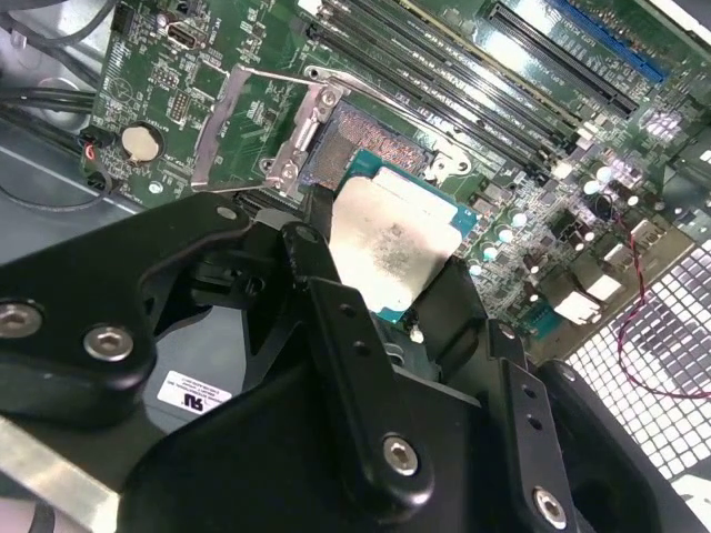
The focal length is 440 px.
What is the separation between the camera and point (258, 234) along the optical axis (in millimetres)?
112

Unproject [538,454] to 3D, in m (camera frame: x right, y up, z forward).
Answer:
(0.032, -0.033, 0.076)

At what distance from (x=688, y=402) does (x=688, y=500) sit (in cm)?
4.2

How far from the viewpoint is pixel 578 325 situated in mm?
272

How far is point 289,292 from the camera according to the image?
97 mm

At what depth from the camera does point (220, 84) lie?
0.229 meters

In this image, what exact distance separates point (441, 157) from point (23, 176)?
228 mm

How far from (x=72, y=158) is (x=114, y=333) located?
258mm

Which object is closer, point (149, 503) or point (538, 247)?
point (149, 503)

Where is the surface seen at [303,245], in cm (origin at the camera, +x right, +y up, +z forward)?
(-1.2, 0.4, 10.7)

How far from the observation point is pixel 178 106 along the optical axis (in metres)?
0.235

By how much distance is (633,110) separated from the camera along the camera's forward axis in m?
0.217

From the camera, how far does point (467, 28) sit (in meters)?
0.209

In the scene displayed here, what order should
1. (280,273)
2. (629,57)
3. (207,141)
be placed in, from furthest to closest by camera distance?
(629,57) → (207,141) → (280,273)

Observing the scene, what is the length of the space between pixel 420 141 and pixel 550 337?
15.7 cm

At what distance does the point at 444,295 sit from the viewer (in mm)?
143

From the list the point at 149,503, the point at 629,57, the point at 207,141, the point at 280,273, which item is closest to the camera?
the point at 149,503

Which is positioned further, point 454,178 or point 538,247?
point 538,247

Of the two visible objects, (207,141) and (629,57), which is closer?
(207,141)

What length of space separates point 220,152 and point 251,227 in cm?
15.4

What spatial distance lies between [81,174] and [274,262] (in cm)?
21.7

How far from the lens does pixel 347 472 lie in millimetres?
61

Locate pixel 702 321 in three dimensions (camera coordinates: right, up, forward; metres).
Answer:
(0.164, -0.027, 0.205)
